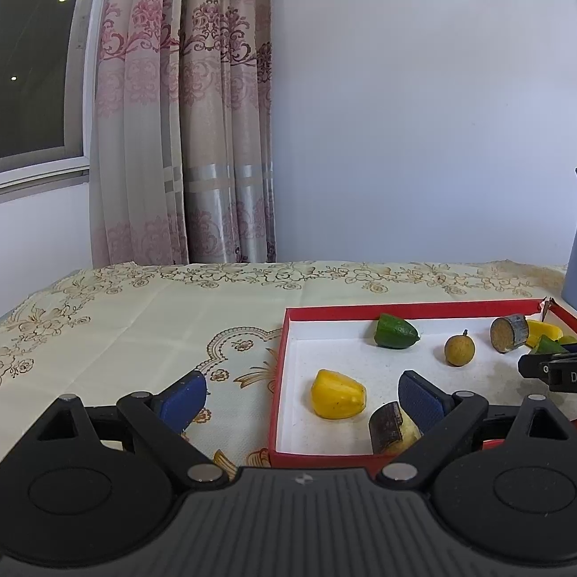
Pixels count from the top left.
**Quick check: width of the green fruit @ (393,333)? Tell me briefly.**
Around 29 mm, I'd say.

